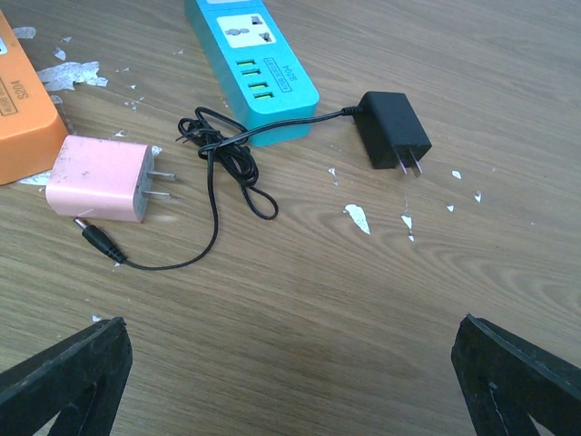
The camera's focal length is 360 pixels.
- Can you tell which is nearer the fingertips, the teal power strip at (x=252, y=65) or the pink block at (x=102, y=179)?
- My pick is the pink block.
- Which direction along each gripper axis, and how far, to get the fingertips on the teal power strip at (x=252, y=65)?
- The gripper should go 2.6 cm left, 5.9 cm up and 18.3 cm forward.
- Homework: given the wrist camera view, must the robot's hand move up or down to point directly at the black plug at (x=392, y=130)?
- In the picture, up.
